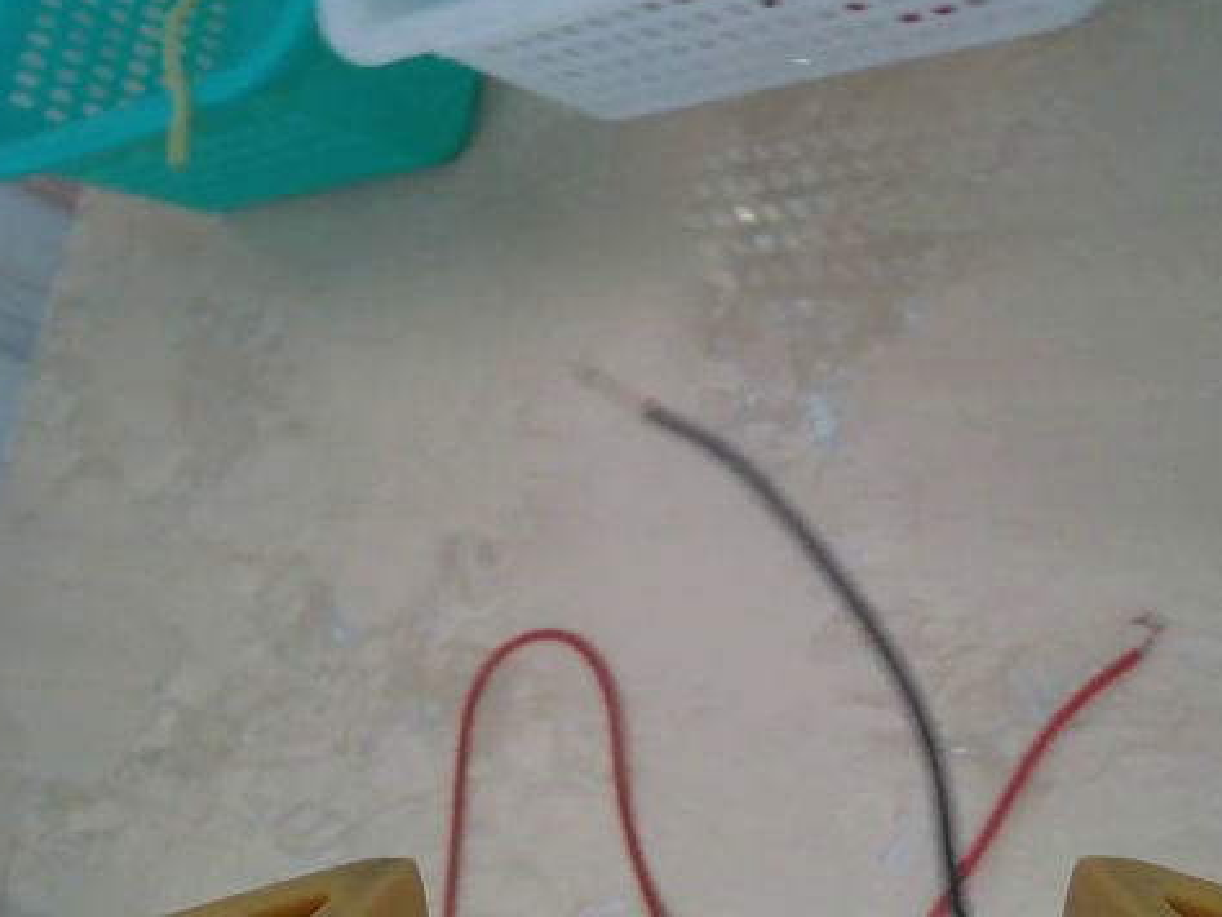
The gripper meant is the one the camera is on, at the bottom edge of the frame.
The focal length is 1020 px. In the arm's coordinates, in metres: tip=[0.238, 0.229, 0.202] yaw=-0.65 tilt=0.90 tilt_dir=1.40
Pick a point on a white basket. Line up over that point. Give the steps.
White basket: at (696, 14)
Where the gripper would land: (1132, 873)
Error right in the image ≈ -0.082 m
Error up in the image ≈ 0.237 m
Image right, in the arm's axes = (cos(yaw), sin(yaw)) = (cos(-0.65), sin(-0.65)) = (0.796, -0.605)
Image up, in the arm's axes = (-sin(yaw), cos(yaw)) = (0.605, 0.796)
Move = error right · image right + error up · image up = -0.082 · (0.796, -0.605) + 0.237 · (0.605, 0.796) = (0.078, 0.238) m
Target = tip + move = (0.238, 0.229) + (0.078, 0.238) = (0.316, 0.467) m
Distance to move = √(0.078² + 0.238²) = 0.250 m
Lined up before moving (within 0.02 m)? 0.250 ≥ 0.02, so no
